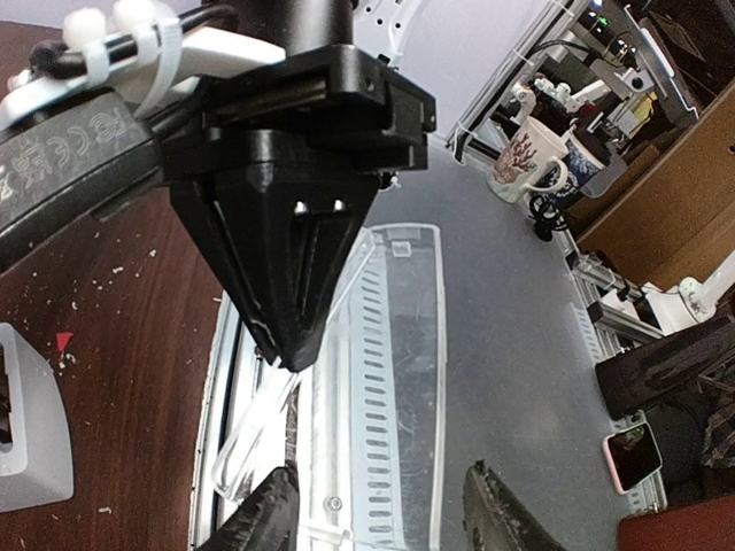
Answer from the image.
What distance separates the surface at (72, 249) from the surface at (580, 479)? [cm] about 52.7 centimeters
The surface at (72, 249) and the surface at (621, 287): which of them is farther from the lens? the surface at (621, 287)
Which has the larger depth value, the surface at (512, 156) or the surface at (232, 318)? the surface at (512, 156)
